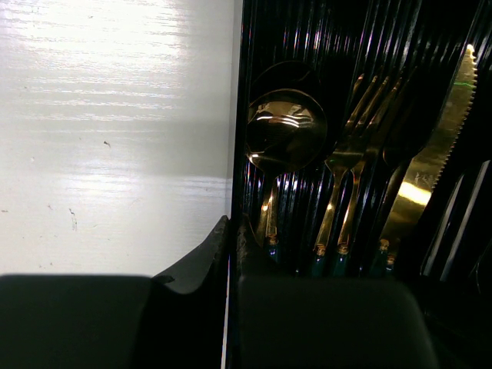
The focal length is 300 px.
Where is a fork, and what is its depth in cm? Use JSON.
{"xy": [346, 159], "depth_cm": 16.4}
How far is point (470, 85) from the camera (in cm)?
14.9
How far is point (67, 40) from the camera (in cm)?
13.4
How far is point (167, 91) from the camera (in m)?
0.148
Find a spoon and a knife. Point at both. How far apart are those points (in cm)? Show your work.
Spoon: pixel (286, 130), depth: about 14.9 cm
Knife: pixel (426, 167), depth: about 17.0 cm
Difference across the image: about 8.4 cm
Depth difference = 17.0 - 14.9 = 2.1 cm
Distance = sqrt(difference across the image^2 + depth difference^2) = sqrt(8.4^2 + 2.1^2) = 8.7 cm
